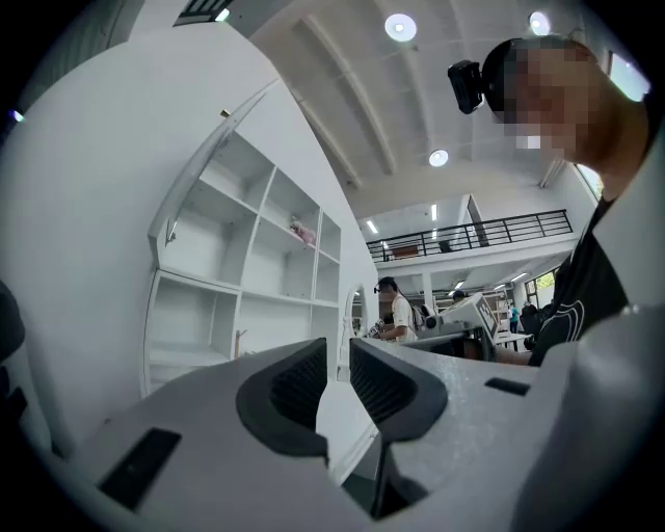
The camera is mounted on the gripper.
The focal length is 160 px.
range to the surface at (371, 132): 12.9 ft
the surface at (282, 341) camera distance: 2.9 ft
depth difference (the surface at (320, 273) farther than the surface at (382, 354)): 3.6 ft
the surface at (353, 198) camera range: 20.5 ft
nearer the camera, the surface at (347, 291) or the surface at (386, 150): the surface at (347, 291)
